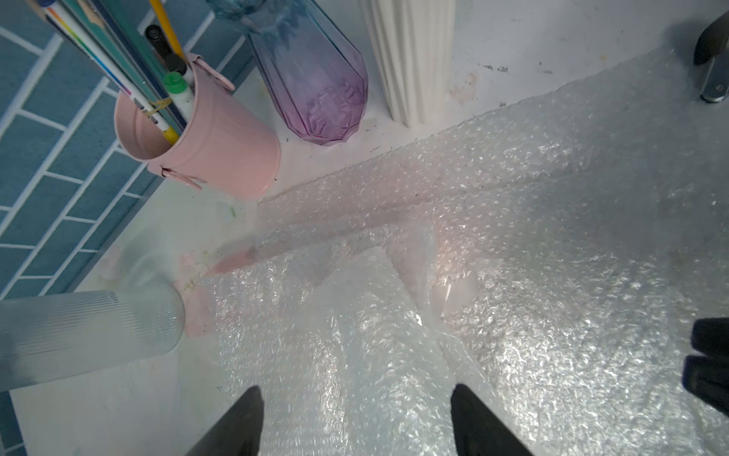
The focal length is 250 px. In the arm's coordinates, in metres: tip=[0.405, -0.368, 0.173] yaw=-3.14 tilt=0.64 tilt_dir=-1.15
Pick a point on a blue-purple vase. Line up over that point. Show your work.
Blue-purple vase: at (315, 79)
Going straight down, the gripper lands at: (405, 314)
Gap right in the image ≈ -0.057 m
Gap up in the image ≈ 0.180 m
Image right, in the arm's axes = (cos(yaw), sin(yaw)) = (cos(-3.14), sin(-3.14)) = (-1.000, -0.002)
Image up, in the arm's axes = (-sin(yaw), cos(yaw)) = (0.002, -1.000)
Move = gap right * image right + gap up * image up = -0.057 * (-1.000, -0.002) + 0.180 * (0.002, -1.000) = (0.057, -0.180) m
Goal = tip + move = (0.405, -0.368) + (0.057, -0.180) = (0.462, -0.548) m
Distance to move = sqrt(0.057^2 + (-0.180)^2) = 0.189 m
Lined up before moving (within 0.02 m)? 0.189 >= 0.02, so no
